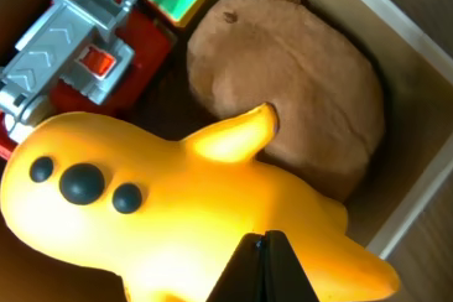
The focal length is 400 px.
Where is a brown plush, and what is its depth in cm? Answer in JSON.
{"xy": [295, 98], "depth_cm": 17.9}
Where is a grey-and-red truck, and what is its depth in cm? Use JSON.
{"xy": [67, 51], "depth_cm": 15.3}
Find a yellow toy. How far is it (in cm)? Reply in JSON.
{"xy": [166, 218], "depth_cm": 13.7}
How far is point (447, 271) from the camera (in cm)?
29.2
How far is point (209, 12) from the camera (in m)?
0.189
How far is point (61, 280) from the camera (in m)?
0.183
